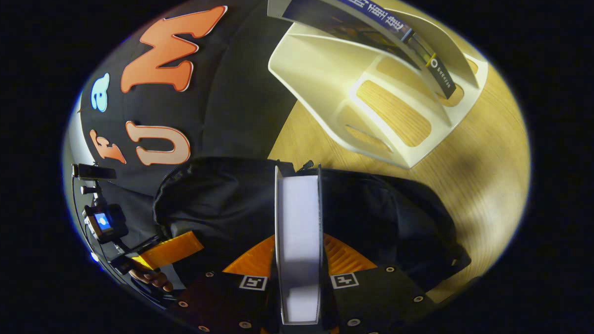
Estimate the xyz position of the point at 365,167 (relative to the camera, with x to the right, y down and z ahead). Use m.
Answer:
(0.112, 0.001, 0.240)

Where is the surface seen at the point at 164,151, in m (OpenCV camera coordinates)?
(-0.561, -0.078, 0.491)

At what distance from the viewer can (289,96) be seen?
1.644ft

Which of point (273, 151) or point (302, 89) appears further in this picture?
point (273, 151)

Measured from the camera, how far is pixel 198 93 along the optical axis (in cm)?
36.5

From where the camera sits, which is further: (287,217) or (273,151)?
(273,151)

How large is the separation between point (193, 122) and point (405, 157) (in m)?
0.60

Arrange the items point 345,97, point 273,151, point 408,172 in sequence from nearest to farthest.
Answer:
1. point 408,172
2. point 345,97
3. point 273,151

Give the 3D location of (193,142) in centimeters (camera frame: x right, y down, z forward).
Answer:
(-41.0, -11.3, 51.9)

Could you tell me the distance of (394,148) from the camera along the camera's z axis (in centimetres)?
18.6

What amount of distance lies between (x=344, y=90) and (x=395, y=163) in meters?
0.21

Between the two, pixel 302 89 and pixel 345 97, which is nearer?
pixel 302 89

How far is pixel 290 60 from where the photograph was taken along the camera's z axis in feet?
0.69

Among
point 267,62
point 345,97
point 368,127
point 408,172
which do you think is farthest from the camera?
point 267,62

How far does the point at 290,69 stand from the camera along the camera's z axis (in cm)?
22.0

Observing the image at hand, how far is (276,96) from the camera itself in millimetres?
485

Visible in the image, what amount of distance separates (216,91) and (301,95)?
0.38 metres

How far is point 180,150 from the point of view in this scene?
0.52 m

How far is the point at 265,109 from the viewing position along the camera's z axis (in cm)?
51.9

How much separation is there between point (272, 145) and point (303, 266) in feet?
2.13

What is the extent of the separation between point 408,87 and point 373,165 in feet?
0.51

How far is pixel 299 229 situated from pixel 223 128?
1.778 feet

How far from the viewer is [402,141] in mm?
179
